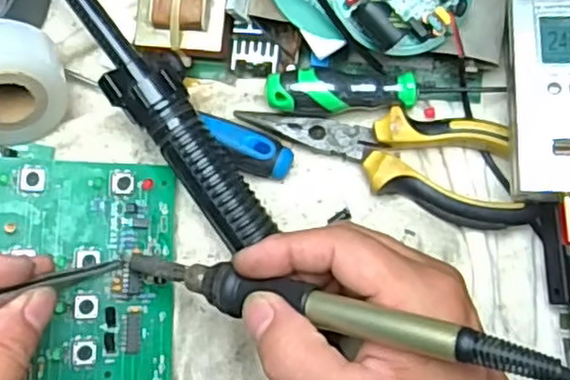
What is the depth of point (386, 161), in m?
0.347
